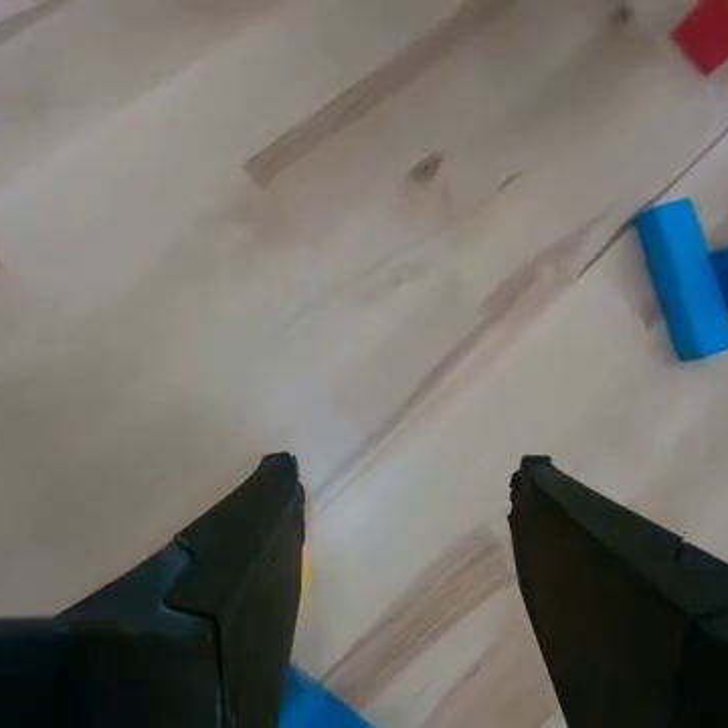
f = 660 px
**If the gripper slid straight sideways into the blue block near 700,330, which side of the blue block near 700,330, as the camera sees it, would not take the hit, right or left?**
Right.

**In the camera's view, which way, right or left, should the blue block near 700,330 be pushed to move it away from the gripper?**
Right.

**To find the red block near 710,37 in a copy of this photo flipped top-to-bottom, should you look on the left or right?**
Right.

